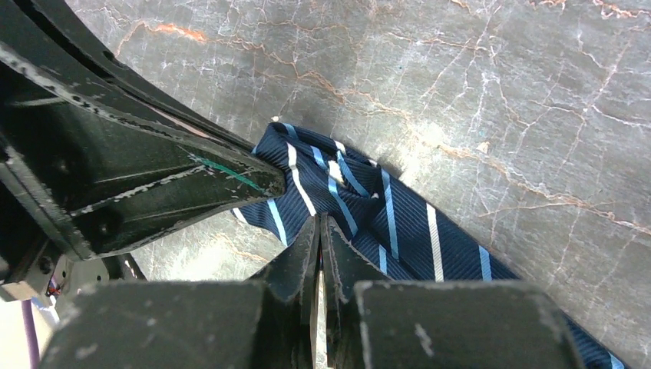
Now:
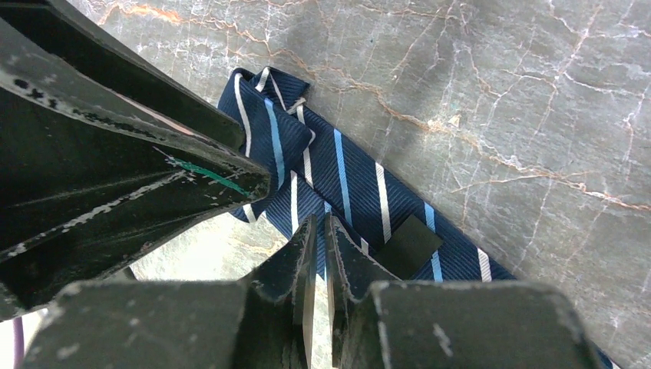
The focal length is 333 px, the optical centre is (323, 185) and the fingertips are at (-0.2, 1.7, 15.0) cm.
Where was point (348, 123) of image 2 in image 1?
[375, 146]
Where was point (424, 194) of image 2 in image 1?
[451, 217]
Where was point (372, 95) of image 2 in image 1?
[400, 120]
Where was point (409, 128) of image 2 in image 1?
[437, 153]
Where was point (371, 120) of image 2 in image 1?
[399, 143]
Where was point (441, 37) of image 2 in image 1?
[469, 67]
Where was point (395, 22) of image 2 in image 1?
[424, 51]
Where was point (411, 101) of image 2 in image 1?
[439, 127]
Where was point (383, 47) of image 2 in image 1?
[412, 74]
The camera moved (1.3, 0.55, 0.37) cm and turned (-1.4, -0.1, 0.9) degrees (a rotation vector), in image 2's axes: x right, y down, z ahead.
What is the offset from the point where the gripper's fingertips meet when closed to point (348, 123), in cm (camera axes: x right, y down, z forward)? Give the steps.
In image 1: (375, 146)
Lens distortion: small
With the camera's turn undone = (375, 146) rotated by (1.4, 0.1, -0.9) degrees = (375, 137)
Disparity in x = 375 − 348 = 27 px
Pixels from centre = 375 − 323 = 52 px
Depth = (focal length × move right − pixels from centre × move ahead) / disparity = (333 × 1.3 − 52 × 0.37) / 27 = (432.9 − 19.24) / 27 = 413.66 / 27 = 15.3 cm
Right of the camera = (x − centre x) × depth / focal length = (348 − 323) × 15.3 / 333 = 1.1 cm
Down from the camera = (y − centre y) × depth / focal length = (123 − 185) × 15.3 / 333 = -2.8 cm
Offset = (right, down, depth) − fingertips = (1.1, -2.8, 15.3) − (-0.2, 1.7, 15.0) = (1.3, -4.5, 0.3) cm
Would closing now pinch that exact spot? no
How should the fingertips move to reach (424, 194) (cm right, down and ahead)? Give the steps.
In image 1: (451, 217)
Lens distortion: small
With the camera's turn undone = (451, 217) rotated by (1.4, 0.1, -0.9) degrees = (452, 207)
Disparity in x = 452 − 424 = 28 px
Pixels from centre = 452 − 323 = 129 px
Depth = (focal length × move right − pixels from centre × move ahead) / disparity = (333 × 1.3 − 129 × 0.37) / 28 = (432.9 − 47.73) / 28 = 385.17 / 28 = 13.8 cm
Right of the camera = (x − centre x) × depth / focal length = (424 − 323) × 13.8 / 333 = 4.2 cm
Down from the camera = (y − centre y) × depth / focal length = (194 − 185) × 13.8 / 333 = 0.4 cm
Offset = (right, down, depth) − fingertips = (4.2, 0.4, 13.8) − (-0.2, 1.7, 15.0) = (4.4, -1.3, -1.2) cm
Would closing now pinch that exact spot? maybe
